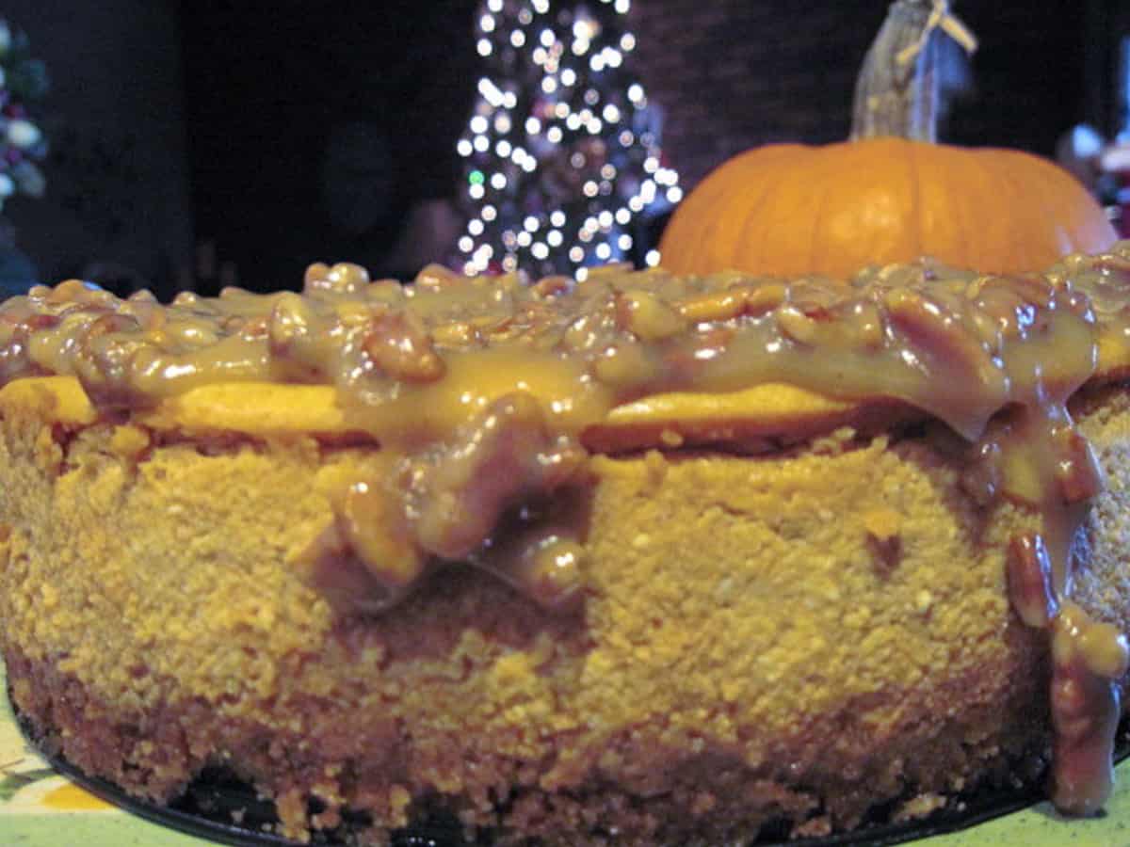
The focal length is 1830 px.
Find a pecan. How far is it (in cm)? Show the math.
Location: (491, 473)
Edges: (418, 538), (547, 425)
Span in pixels = sqrt((547 - 418)**2 + (538 - 425)**2) = 171 px
Real span ~ 2.8 cm
Depth = focal length * real span / span in pixels = 1830 * 2.8 / 171 = 30.0 cm
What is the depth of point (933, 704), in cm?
33.7
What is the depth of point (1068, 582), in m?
0.343
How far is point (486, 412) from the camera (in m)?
0.301
